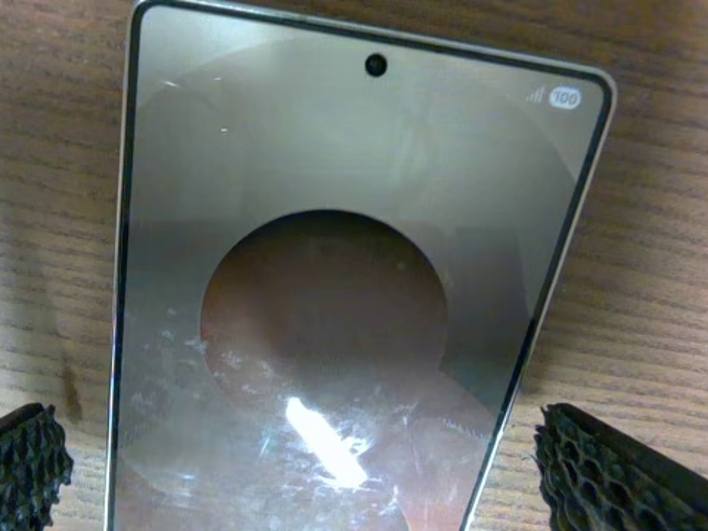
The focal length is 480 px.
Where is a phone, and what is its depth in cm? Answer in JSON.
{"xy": [357, 160], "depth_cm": 8.5}
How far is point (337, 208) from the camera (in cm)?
8.8
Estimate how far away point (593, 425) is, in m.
0.081
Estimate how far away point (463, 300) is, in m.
0.095
